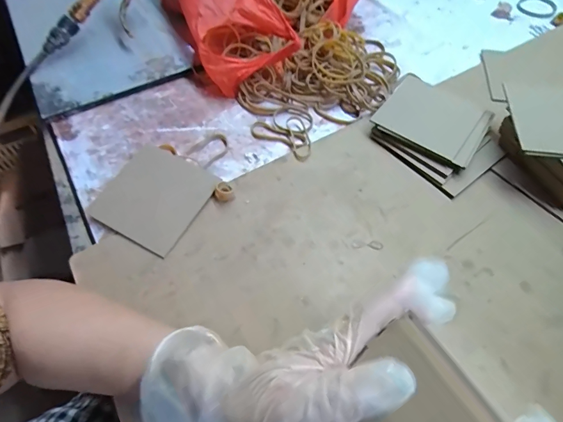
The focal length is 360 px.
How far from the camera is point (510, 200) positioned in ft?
1.31

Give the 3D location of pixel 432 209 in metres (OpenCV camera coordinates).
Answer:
(0.166, -0.002, 0.392)

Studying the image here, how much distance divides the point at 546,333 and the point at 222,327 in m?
0.29

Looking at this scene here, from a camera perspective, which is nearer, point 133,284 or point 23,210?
point 133,284

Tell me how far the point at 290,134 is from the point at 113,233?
236mm

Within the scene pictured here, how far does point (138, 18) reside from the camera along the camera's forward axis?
0.55 m

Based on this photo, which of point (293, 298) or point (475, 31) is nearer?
point (293, 298)

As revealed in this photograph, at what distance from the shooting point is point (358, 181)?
41.1 centimetres

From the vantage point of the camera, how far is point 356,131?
45.0 centimetres

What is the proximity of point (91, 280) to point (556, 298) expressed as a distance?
44.4cm

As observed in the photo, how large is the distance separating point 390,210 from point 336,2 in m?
0.34

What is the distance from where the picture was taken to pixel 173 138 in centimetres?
44.9

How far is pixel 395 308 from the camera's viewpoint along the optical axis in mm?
220

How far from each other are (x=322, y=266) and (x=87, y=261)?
23.5 cm

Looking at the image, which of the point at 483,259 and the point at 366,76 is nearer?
the point at 483,259

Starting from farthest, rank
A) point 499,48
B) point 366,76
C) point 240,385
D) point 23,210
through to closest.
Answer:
point 23,210 > point 499,48 > point 366,76 > point 240,385

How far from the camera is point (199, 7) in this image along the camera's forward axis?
1.603 feet

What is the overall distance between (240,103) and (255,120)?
0.04m

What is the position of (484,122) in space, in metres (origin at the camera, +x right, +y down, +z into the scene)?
(0.250, -0.109, 0.437)

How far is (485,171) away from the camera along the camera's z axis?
16.44 inches

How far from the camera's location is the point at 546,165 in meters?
0.38

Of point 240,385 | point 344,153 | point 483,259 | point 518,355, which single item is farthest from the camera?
point 344,153

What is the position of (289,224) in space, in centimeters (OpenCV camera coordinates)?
(0.9, 1.4, 38.4)
